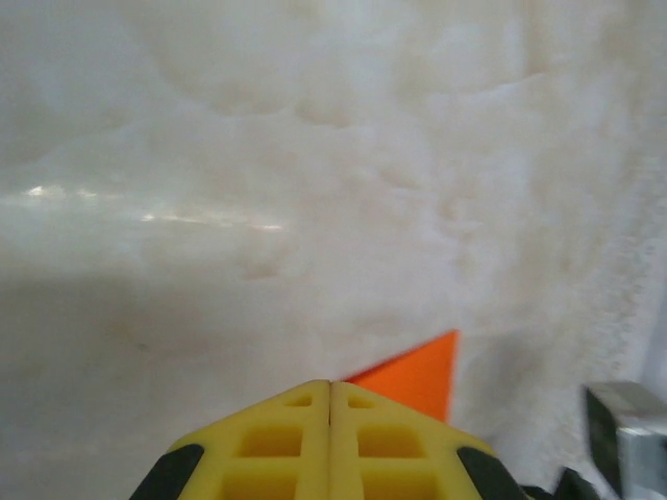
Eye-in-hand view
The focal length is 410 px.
farther target (the surface at 436,373, the surface at 163,334) = surface at 436,373
distance the surface at 163,334 to the surface at 50,332 (centimeters) = 2.3
depth to the surface at 83,479 (centimeters) = 9.2
sensor-to-surface at 563,78 distance (centimeters) = 20.4
